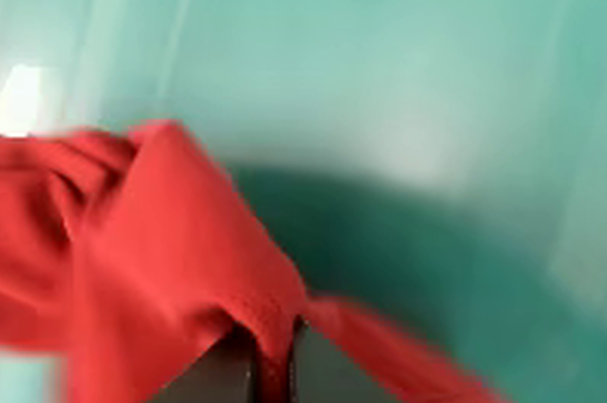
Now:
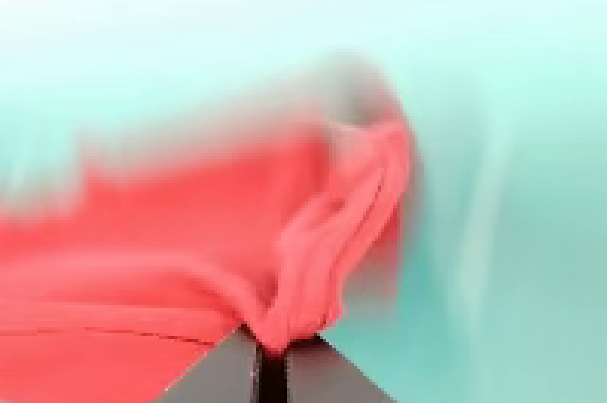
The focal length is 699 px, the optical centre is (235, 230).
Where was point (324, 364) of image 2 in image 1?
on the gripper
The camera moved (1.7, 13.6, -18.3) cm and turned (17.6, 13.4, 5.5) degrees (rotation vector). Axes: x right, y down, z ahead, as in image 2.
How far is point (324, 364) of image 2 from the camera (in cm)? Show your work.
Same point in image 1: it moves with the camera, so can't triangulate
Depth ≈ 13.6 cm
